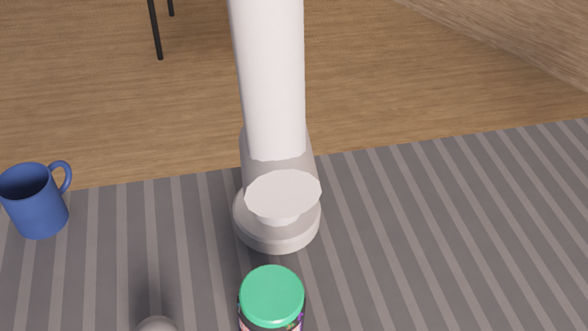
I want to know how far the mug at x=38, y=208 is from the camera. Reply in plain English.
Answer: The mug at x=38, y=208 sits about 0.704 m away.
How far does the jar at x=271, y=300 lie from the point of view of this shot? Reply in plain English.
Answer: Estimated at 0.573 m.
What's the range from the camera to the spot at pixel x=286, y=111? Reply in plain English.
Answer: 0.578 m from the camera.
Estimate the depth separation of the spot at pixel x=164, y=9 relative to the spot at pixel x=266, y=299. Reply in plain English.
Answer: 2.091 m, approximately.
